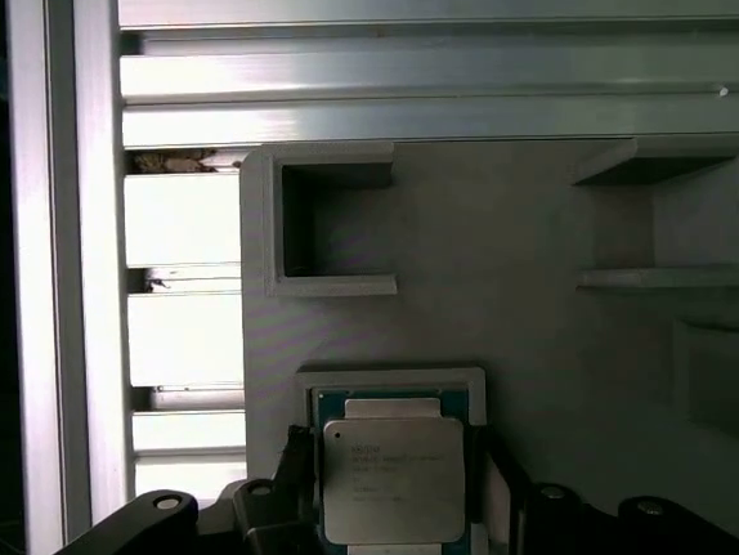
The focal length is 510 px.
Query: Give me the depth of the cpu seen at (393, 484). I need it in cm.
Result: 15 centimetres
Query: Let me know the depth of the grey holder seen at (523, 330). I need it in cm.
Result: 17 centimetres
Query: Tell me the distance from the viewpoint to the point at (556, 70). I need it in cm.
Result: 17 centimetres
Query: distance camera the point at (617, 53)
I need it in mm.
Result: 172 millimetres
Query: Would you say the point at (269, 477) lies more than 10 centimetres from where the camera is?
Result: yes
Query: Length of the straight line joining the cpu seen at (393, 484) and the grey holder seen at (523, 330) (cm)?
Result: 6 centimetres
